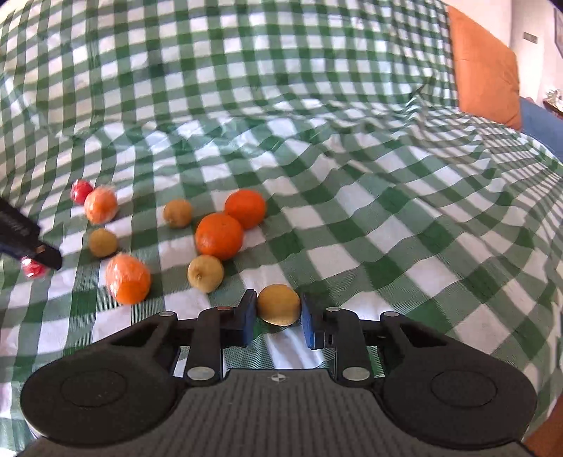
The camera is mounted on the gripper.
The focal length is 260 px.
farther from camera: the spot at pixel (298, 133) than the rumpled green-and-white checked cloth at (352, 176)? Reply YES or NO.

YES

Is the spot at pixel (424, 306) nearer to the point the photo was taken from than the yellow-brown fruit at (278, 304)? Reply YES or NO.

NO

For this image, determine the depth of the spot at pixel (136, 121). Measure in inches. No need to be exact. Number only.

14

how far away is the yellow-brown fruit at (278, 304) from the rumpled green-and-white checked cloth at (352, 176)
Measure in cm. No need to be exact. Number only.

18

